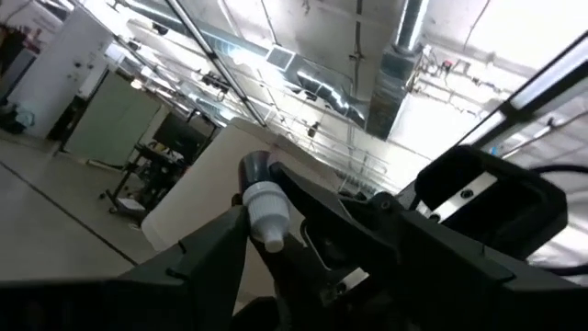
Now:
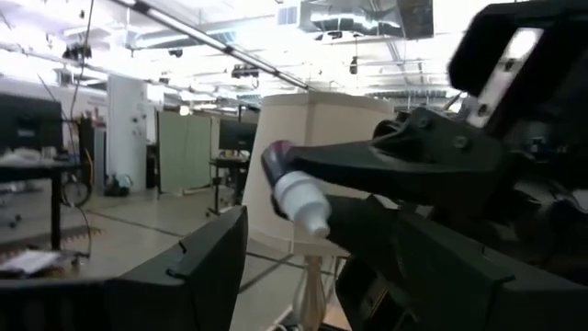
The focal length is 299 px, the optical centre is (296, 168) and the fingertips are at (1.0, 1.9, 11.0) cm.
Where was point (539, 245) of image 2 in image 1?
out of view
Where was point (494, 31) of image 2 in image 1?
[467, 166]
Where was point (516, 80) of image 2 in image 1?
[465, 206]
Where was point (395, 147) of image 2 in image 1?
[356, 212]
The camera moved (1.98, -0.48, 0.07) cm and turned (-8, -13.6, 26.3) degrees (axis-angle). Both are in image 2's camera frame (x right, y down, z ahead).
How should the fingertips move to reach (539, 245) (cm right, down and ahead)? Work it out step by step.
In image 1: out of view, so can't triangulate
Depth ≈ 12.3 cm
Right of the camera ≈ 10.2 cm
Down from the camera ≈ 3.2 cm
Offset = (right, down, depth) - fingertips = (10.2, 3.2, 12.3) - (1.0, 1.9, 11.0) = (9.2, 1.3, 1.3) cm
Would closing now pinch that exact spot? no
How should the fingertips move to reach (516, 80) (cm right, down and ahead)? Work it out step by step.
In image 1: (465, 206)
Lens distortion: small
Corrected for the turn = (465, 206) rotated by (8, 13.6, -26.3) degrees = (565, 55)
Disparity in x = 565 - 516 = 49 px
Pixels from centre = 565 - 296 = 269 px
Depth = (focal length * move right - pixels from centre * move ahead) / disparity = (299 * 1.98 - 269 * 0.07) / 49 = (592.02 - 18.83) / 49 = 573.19 / 49 = 11.7 cm
Right of the camera ≈ 8.8 cm
Down from the camera ≈ -3.5 cm
Offset = (right, down, depth) - fingertips = (8.8, -3.5, 11.7) - (1.0, 1.9, 11.0) = (7.8, -5.4, 0.7) cm
Would closing now pinch that exact spot? no
